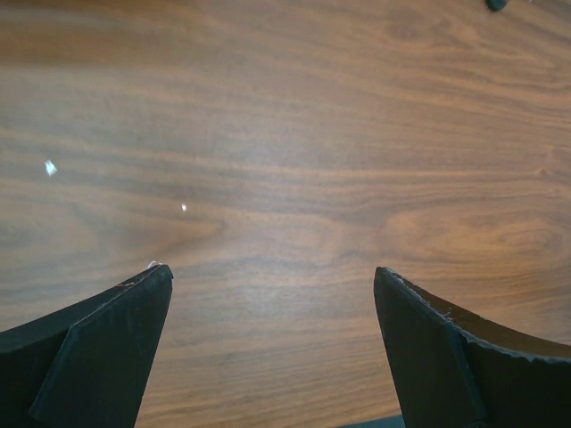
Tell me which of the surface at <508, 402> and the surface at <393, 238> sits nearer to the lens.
The surface at <508, 402>
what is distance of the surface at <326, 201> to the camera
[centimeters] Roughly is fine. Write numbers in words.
Twenty-nine centimetres
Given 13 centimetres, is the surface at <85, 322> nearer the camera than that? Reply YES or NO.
YES
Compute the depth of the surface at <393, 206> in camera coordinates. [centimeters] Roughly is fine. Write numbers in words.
Thirty-two centimetres
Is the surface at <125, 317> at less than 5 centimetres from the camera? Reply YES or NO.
NO
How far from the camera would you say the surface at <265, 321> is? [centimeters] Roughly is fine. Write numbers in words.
Twenty-eight centimetres
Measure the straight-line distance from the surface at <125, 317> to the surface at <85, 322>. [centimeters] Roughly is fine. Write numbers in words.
Two centimetres
